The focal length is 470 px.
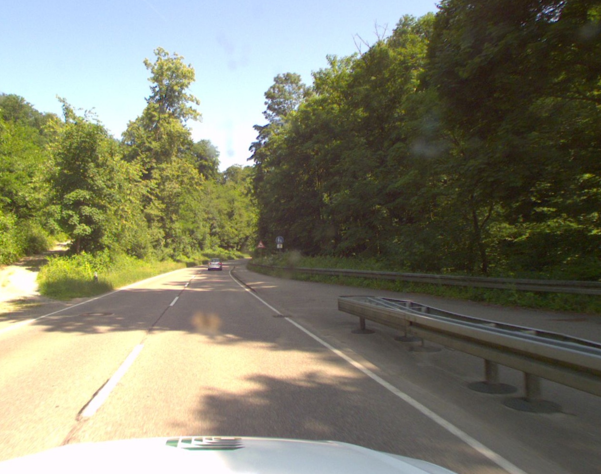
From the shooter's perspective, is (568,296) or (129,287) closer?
(568,296)

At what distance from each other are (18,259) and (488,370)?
34.2 metres

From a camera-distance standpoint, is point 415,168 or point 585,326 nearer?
point 585,326

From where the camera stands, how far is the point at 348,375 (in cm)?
641

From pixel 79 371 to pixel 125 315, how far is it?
705 cm

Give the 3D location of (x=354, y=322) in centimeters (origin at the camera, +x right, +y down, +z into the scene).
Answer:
(119, 205, 1169)

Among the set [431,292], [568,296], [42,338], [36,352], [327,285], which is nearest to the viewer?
[36,352]

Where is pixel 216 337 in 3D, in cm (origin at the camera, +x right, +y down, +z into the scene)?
(-176, 203, 936)

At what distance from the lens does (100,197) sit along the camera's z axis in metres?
27.0

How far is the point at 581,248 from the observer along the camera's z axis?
53.6ft

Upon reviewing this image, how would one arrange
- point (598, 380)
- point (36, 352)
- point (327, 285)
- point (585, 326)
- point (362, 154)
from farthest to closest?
point (362, 154), point (327, 285), point (585, 326), point (36, 352), point (598, 380)

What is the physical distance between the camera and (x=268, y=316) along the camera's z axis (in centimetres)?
1313

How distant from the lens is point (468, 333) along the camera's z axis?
5.65m

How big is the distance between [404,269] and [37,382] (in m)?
18.6

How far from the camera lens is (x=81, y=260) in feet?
81.5

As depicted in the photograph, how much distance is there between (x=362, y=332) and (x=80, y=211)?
2099 centimetres

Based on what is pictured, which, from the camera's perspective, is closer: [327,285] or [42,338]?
[42,338]

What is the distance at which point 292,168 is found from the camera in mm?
42357

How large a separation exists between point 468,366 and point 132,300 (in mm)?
13899

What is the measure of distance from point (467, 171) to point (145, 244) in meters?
44.1

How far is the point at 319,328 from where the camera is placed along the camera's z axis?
10.9 m

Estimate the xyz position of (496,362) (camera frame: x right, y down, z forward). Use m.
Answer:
(1.88, 1.26, 5.20)

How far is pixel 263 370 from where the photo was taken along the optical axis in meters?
6.58
